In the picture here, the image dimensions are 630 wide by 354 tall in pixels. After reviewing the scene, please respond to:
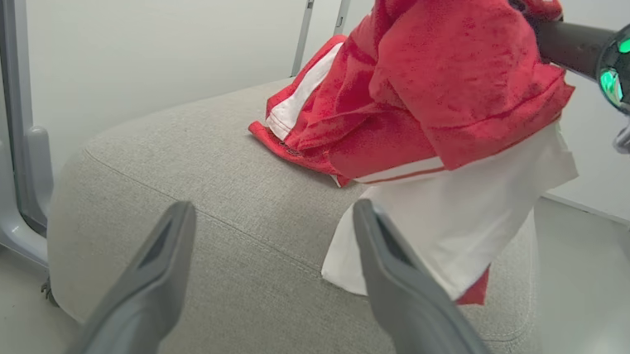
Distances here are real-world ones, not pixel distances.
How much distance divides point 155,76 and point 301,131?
594mm

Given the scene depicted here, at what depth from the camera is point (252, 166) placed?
439 mm

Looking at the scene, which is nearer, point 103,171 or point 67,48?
point 103,171

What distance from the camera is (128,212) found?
40.4cm

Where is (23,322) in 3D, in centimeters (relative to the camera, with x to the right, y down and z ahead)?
(-45.7, 22.9, 59.2)

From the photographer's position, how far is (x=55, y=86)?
0.670 m

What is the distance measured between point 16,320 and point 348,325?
22.45 inches

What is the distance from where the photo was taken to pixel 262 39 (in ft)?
4.206

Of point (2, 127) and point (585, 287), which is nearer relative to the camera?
point (2, 127)

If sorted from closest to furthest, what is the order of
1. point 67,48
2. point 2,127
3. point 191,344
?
point 191,344 → point 2,127 → point 67,48

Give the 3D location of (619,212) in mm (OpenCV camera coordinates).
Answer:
(1040, 121, 1406)

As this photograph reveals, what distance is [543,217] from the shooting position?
1.377m

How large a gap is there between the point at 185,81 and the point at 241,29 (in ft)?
0.868

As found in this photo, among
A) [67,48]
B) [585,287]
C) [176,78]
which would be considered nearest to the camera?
[67,48]

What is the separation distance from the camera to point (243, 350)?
37.1cm

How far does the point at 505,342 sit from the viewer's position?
1.065 ft

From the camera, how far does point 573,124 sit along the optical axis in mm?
1355

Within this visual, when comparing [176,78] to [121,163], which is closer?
[121,163]

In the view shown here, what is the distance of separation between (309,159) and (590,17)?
1214 millimetres

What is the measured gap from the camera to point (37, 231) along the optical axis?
0.699 m

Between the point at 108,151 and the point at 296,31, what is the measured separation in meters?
1.165

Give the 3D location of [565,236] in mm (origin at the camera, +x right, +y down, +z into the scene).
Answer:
(797, 189, 1309)

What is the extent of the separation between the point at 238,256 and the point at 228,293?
35 millimetres
